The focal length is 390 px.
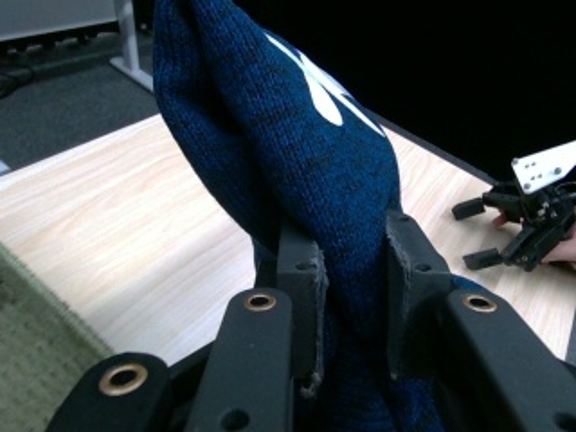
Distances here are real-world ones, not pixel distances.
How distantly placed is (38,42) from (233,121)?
2346 mm

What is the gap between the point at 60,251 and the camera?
398 mm

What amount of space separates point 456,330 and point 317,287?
0.028 metres

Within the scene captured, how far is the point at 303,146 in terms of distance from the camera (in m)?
0.091

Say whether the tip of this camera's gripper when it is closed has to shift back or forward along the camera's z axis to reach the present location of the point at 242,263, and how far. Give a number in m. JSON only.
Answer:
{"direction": "forward", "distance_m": 0.307}

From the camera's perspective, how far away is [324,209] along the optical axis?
0.296 feet

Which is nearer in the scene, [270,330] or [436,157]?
[270,330]

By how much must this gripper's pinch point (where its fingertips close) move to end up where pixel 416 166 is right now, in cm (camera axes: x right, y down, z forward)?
(18.4, -8.5, 48.5)

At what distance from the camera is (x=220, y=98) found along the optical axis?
103 mm

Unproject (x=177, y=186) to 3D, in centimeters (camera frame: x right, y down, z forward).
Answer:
(-13.4, -3.6, 48.5)

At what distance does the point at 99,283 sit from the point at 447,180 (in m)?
0.483

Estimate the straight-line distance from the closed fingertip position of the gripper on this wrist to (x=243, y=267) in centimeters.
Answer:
31.3

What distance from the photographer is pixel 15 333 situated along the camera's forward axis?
33.1 centimetres

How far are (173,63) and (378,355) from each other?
3.41 inches

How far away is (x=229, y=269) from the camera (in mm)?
413

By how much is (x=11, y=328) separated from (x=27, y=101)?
1691 mm

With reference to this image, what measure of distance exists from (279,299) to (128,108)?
188.2 cm

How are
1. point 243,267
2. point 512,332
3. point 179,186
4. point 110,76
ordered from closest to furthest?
point 512,332
point 243,267
point 179,186
point 110,76

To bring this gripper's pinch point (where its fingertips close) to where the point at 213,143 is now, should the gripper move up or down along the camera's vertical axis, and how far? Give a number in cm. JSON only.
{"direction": "up", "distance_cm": 2.6}

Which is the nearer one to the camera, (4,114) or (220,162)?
(220,162)

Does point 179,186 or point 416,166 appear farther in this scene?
point 416,166

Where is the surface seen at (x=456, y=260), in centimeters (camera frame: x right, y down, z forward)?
(21.0, 5.5, 47.5)

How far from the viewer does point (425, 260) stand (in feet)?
0.263

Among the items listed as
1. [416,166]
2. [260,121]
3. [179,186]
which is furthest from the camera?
[416,166]

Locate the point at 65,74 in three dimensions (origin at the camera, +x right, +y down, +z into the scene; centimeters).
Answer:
(-102.6, -65.4, 186.1)

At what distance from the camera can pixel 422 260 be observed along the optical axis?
3.16 inches

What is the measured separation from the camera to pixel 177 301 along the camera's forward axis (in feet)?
1.239
